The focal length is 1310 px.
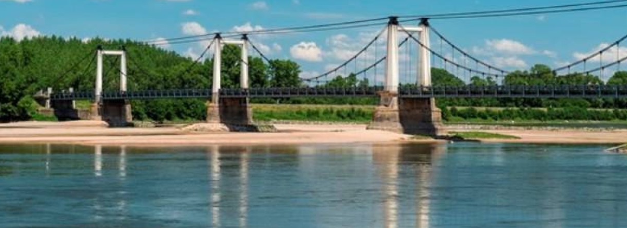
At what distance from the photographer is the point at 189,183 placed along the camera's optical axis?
182 feet

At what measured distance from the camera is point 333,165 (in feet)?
229

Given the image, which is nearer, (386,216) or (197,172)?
(386,216)

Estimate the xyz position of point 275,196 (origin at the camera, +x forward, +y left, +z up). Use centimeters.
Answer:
(4958, 145, -311)

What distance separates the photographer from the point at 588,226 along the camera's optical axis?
3909 cm

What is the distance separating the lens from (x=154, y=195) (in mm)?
49366

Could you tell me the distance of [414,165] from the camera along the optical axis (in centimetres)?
6994

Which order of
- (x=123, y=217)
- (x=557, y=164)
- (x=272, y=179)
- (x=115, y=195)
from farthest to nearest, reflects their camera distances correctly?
1. (x=557, y=164)
2. (x=272, y=179)
3. (x=115, y=195)
4. (x=123, y=217)

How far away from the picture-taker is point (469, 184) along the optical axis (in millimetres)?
56127

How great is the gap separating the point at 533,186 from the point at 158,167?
2079 centimetres

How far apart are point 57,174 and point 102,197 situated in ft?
40.4

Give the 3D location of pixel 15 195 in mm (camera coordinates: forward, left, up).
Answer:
(48286, 10910, -2996)

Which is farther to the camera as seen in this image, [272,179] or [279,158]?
[279,158]

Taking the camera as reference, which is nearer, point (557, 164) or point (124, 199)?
point (124, 199)

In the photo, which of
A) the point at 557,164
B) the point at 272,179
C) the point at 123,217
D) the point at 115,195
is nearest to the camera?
the point at 123,217

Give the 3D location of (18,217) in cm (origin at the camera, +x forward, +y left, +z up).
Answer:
(4062, 908, -320)

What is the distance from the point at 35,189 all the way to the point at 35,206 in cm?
693

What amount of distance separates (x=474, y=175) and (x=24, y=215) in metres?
26.8

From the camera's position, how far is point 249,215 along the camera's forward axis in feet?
138

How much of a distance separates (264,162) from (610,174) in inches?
763

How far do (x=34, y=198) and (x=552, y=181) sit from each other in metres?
23.1

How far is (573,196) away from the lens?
50.0 metres

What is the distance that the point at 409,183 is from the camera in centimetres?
5643
